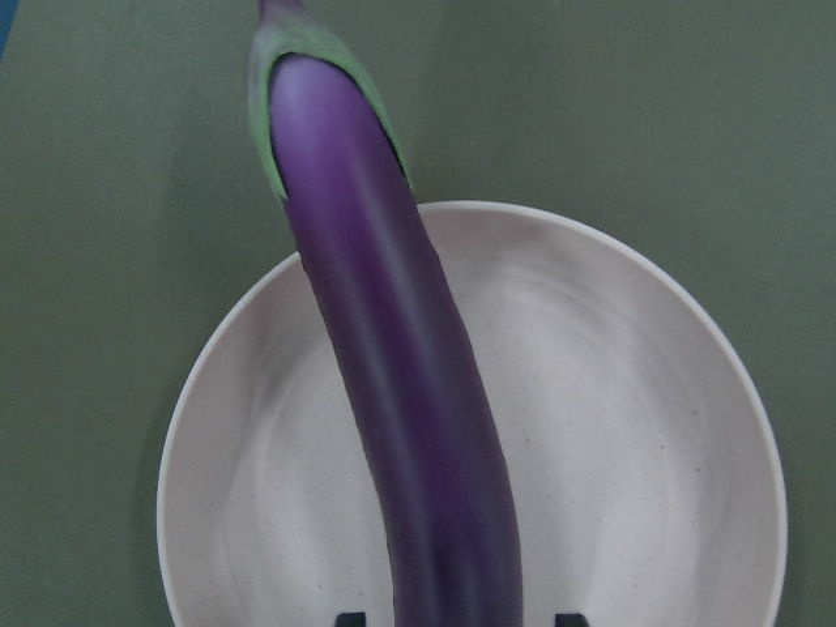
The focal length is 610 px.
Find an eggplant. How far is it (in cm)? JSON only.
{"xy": [323, 137], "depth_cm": 16.6}
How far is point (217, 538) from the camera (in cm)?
21.2
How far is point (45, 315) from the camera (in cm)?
24.0
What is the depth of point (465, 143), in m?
0.232
